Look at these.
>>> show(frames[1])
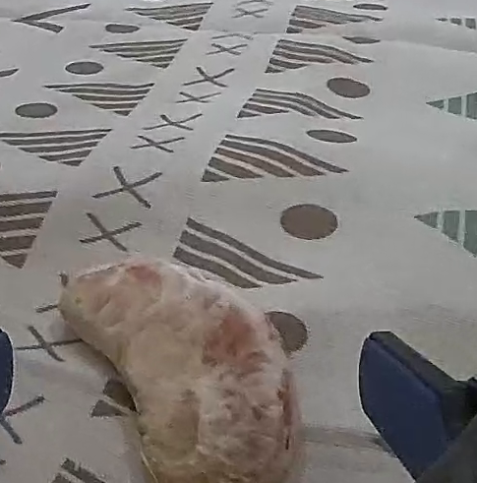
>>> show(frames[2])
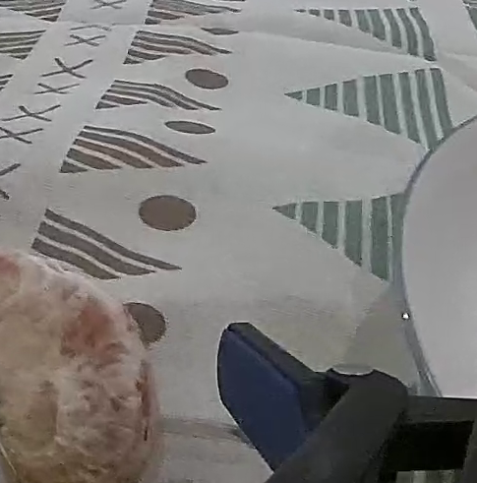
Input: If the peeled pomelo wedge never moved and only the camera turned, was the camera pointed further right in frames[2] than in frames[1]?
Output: Yes
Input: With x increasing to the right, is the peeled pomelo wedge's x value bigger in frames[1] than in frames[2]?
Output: Yes
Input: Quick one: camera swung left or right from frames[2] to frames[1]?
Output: Left
